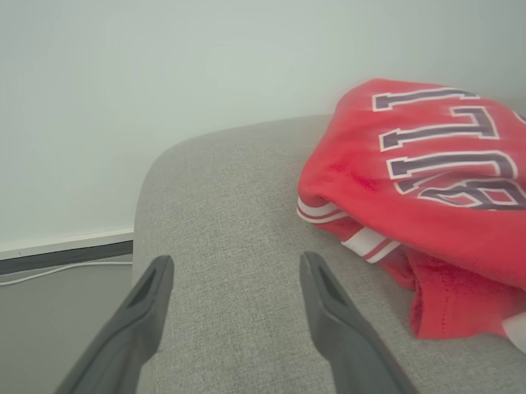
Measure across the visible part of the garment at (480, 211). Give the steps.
Physical span ≈ 13.4 cm
Edges: (455, 337), (502, 105)
Span in pixels = √((502 − 455)² + (337 − 105)²) = 237 px
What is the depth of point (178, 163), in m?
0.373
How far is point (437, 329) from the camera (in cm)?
16.6
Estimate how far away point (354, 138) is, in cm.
19.3
